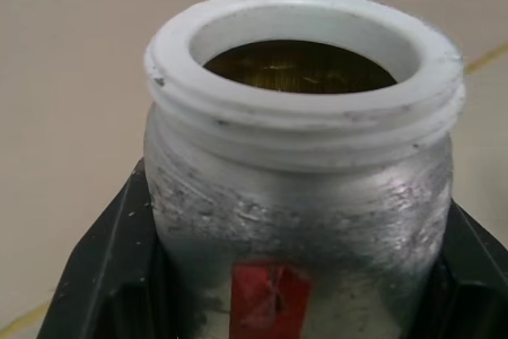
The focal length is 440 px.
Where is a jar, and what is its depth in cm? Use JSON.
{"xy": [309, 80], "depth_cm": 7.2}
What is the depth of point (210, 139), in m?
0.054
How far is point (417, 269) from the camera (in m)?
0.060
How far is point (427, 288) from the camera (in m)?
0.065
